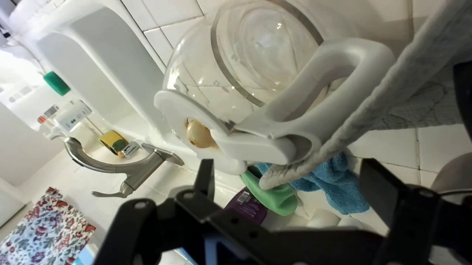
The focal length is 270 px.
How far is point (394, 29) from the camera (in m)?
0.221
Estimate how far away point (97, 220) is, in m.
0.913
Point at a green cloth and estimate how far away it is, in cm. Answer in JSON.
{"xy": [272, 195], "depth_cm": 51.0}
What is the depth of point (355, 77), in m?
0.184
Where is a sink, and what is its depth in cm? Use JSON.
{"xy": [111, 62], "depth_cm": 79.4}
